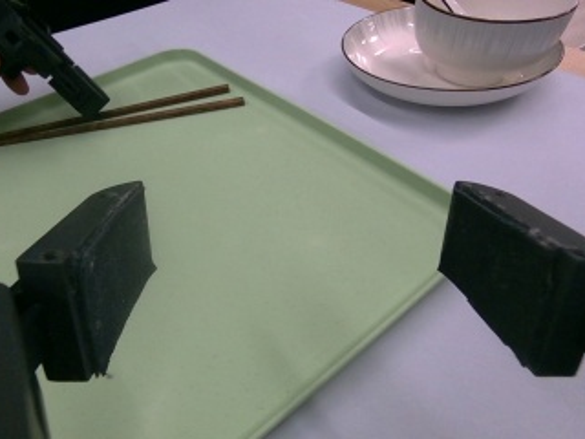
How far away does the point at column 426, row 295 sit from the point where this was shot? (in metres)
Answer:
It's 0.208 metres away.
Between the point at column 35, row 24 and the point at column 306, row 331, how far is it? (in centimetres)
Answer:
Roughly 31.7 centimetres.
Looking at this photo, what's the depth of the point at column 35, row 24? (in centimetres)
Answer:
Roughly 30.4 centimetres from the viewpoint.
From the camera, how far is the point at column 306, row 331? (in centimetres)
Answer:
The point at column 306, row 331 sits about 19.4 centimetres away.
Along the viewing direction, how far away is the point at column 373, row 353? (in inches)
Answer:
The depth is 7.4 inches.
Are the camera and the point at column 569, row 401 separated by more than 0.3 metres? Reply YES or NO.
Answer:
NO
